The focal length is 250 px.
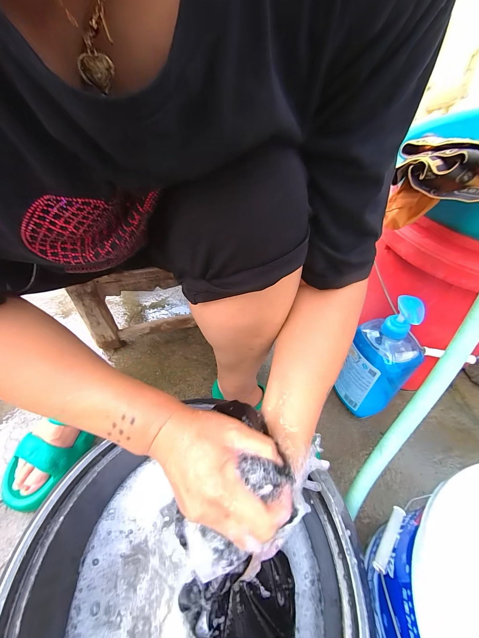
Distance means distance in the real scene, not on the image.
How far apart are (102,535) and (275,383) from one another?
0.361m

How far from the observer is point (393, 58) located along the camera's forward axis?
14.3 cm

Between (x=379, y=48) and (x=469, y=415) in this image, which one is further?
(x=469, y=415)

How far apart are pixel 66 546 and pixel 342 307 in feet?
1.786

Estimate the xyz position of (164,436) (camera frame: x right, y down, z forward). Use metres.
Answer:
(-0.071, 0.110, 0.231)

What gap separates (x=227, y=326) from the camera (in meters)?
0.260

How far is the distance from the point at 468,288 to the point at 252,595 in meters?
0.447

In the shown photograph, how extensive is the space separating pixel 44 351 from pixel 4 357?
0.027 metres

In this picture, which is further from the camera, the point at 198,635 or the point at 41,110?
the point at 198,635

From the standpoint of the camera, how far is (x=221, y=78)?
0.121 meters

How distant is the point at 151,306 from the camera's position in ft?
2.648

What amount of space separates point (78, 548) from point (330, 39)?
628mm

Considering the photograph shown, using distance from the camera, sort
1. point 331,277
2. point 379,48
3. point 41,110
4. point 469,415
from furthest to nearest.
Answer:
point 469,415, point 331,277, point 379,48, point 41,110

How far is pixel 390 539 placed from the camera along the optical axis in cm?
31.2

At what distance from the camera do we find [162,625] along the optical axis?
1.034ft

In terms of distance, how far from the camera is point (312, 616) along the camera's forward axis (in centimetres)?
31.6

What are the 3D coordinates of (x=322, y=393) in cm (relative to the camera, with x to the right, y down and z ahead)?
(9.4, 8.4, 27.9)

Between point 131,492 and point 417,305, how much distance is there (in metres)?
0.528

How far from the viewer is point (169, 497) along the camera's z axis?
405mm

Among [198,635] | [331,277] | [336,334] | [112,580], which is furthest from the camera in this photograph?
[112,580]

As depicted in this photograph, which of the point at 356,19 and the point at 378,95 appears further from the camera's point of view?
the point at 378,95

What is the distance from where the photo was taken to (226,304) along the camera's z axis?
0.753 feet

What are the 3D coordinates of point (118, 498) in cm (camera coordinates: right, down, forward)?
(-19.5, 28.9, 39.7)
